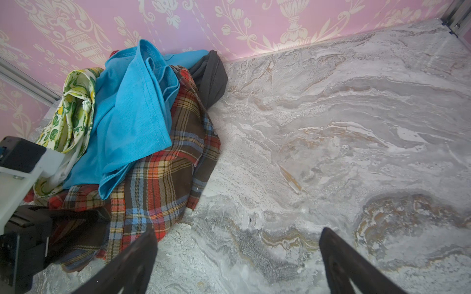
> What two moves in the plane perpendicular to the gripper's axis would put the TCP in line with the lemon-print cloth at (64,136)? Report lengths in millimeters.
281 millimeters to the left, 26 millimeters down
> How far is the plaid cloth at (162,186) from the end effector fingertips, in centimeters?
~18.8 centimeters
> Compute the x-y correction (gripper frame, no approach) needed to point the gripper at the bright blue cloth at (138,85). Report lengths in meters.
0.131 meters to the left, 0.052 meters up
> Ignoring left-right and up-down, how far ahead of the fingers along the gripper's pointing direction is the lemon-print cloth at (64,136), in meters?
~0.190 meters
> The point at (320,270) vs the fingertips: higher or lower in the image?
lower
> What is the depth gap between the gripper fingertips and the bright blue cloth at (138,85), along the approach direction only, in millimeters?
~174 millimeters
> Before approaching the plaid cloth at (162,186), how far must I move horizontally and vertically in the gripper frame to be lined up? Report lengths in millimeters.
108 millimeters to the left, 78 millimeters down
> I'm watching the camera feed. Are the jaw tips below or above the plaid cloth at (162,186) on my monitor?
below
